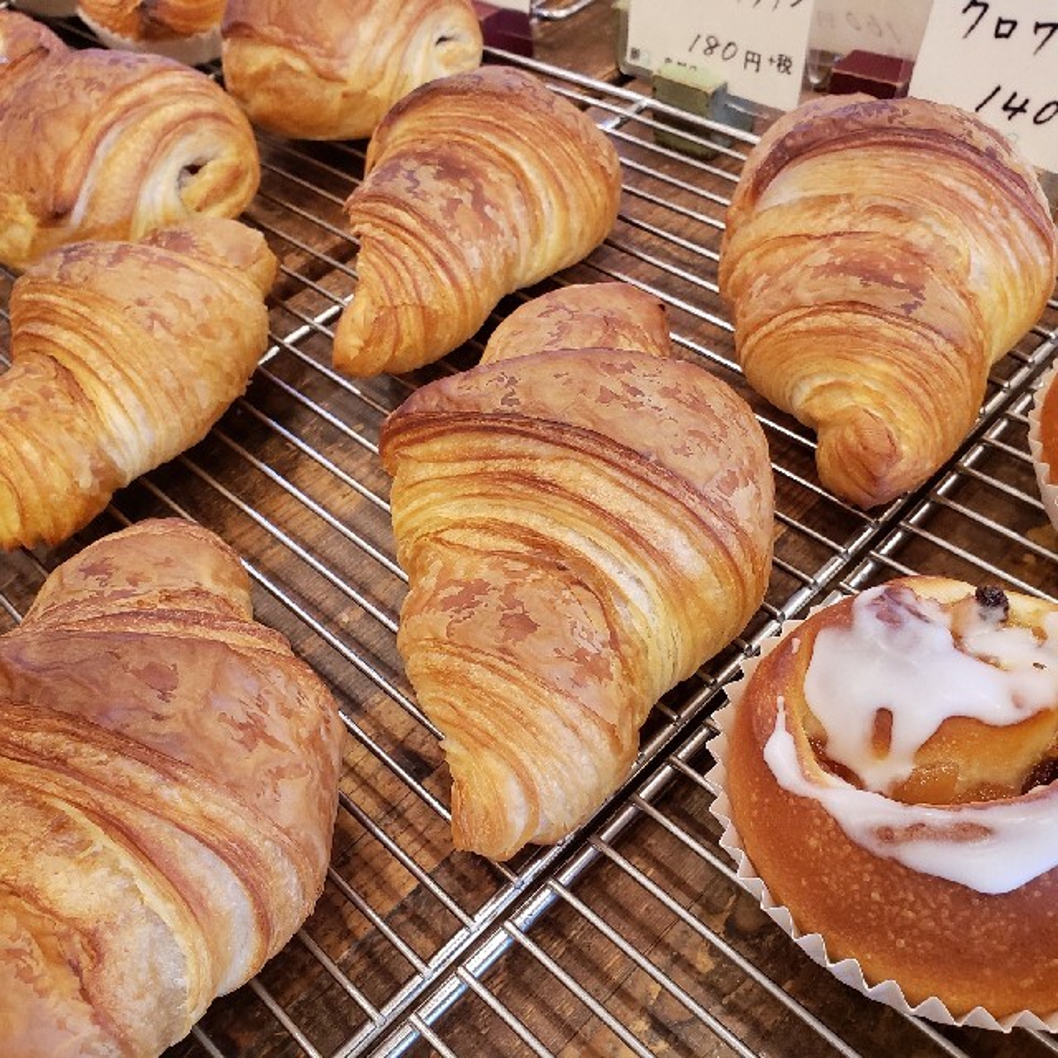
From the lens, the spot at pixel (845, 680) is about 39.4 cm away.
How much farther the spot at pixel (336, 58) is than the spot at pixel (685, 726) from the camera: 12.1 cm.
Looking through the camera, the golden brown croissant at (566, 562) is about 42.5 cm away.
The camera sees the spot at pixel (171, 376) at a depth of 49.7 cm.
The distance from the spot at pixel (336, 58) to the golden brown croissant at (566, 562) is 22.6 cm.
